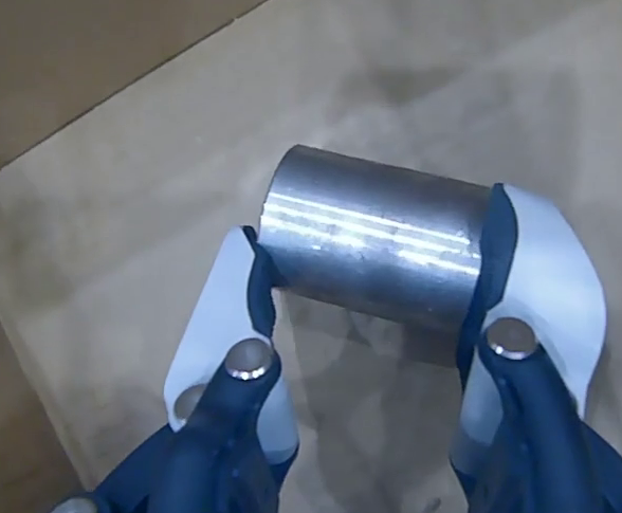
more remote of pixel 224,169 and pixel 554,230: pixel 224,169
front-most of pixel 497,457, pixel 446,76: pixel 497,457
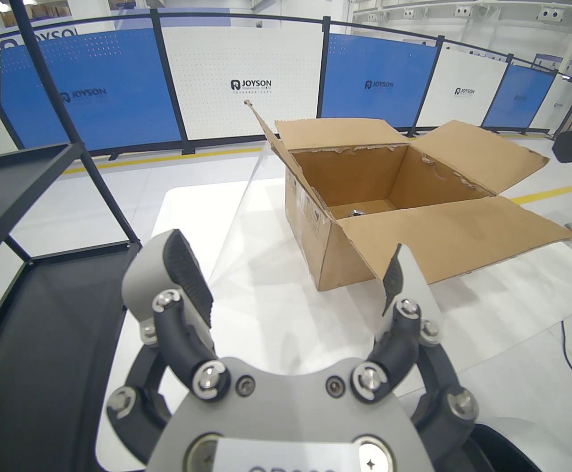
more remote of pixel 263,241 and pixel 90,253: pixel 90,253
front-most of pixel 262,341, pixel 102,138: pixel 262,341
